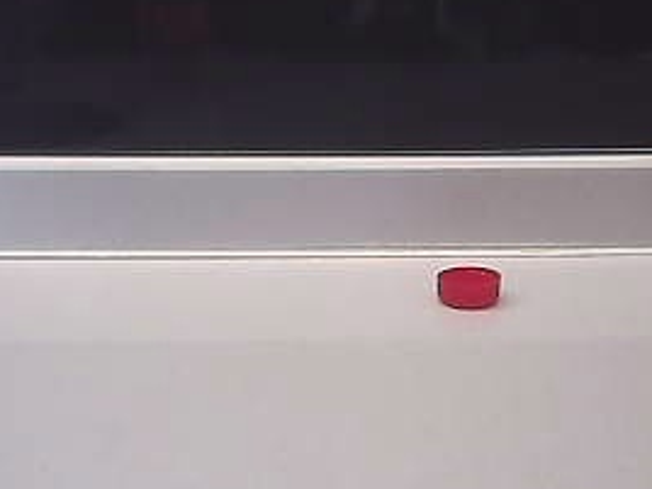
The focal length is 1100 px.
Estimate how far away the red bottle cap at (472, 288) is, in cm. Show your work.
Physical size ≈ 3.4 cm
Opposite edges: (436, 288), (502, 288)
Apparent size = 502 - 436 = 66 px
Distance = focal length * physical size / apparent size = 1100 * 3.4 / 66 = 56.7 cm
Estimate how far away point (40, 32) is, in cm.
61.9
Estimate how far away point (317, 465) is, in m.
0.410
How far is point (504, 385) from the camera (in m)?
0.475
